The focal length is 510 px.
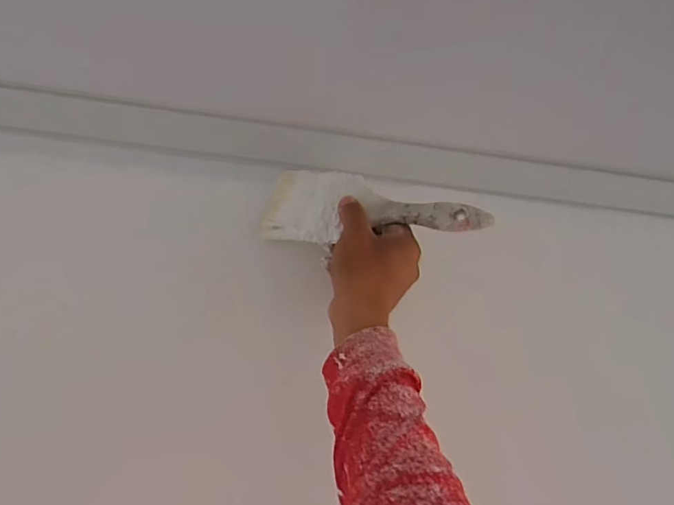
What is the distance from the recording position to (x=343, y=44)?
0.691 metres

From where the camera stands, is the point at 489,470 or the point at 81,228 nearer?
the point at 81,228

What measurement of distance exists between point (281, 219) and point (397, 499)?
0.889 feet

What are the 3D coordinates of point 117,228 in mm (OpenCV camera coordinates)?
(-292, -33, 672)

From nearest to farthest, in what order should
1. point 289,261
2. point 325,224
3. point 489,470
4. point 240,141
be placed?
point 325,224
point 289,261
point 240,141
point 489,470

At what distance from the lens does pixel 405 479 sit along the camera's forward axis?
307mm

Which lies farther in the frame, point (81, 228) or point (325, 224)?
point (81, 228)

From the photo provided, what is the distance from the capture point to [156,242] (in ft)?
2.278

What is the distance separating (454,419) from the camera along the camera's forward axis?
0.974 m

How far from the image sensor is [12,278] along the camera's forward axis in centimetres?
59.1

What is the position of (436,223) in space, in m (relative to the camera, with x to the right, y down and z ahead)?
(0.086, -0.026, 0.445)

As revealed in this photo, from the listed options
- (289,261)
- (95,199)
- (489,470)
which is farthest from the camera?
(489,470)

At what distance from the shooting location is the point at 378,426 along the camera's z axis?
33.2 centimetres

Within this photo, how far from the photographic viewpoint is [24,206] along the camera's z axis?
620 millimetres

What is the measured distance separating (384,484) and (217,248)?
17.60 inches

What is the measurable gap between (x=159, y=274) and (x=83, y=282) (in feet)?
0.301

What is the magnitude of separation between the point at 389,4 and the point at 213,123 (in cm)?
29.1

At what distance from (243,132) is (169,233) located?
18.0cm

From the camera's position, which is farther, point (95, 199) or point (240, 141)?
point (240, 141)

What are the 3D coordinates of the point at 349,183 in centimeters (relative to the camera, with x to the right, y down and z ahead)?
(1.2, -6.6, 48.8)

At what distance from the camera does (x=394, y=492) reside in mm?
304

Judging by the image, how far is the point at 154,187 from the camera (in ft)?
2.323

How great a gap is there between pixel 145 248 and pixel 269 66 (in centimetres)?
30.7
